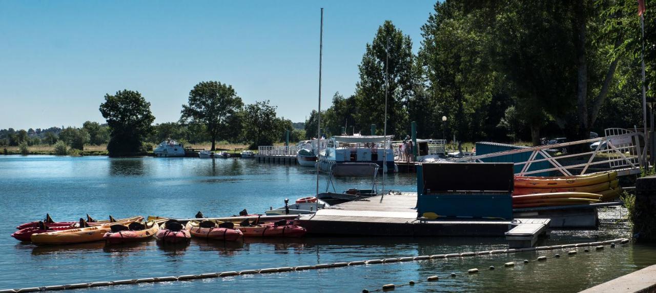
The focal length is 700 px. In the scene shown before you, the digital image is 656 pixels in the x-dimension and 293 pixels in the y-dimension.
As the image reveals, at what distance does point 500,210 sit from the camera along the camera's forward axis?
2209 centimetres

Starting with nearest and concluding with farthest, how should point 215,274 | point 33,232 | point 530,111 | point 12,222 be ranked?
point 215,274
point 33,232
point 12,222
point 530,111

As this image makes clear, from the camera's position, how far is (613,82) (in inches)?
1801

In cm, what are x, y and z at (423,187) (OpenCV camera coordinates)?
(305, 132, 2238)

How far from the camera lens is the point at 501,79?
42.7 metres

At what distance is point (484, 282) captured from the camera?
1579cm

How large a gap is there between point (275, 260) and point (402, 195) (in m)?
10.8

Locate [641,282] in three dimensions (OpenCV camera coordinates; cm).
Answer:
(385, 167, 855)

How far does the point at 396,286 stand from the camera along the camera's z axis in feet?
52.6

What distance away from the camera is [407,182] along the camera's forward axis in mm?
60750

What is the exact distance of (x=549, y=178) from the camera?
2605cm

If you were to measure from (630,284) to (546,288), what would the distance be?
640 cm

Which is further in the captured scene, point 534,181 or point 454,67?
point 454,67

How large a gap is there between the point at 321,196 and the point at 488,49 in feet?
53.9

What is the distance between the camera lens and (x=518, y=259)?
18250 millimetres

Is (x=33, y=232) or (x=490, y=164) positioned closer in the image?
(x=490, y=164)

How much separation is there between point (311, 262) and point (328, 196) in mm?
11008

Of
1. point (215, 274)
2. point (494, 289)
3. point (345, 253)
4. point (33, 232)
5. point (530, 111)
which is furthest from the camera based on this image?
point (530, 111)

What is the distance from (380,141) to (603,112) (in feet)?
80.2

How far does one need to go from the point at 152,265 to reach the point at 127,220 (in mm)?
7472

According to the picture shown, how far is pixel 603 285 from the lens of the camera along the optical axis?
847cm

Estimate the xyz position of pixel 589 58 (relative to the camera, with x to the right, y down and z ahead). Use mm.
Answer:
(14922, -5028, 39750)
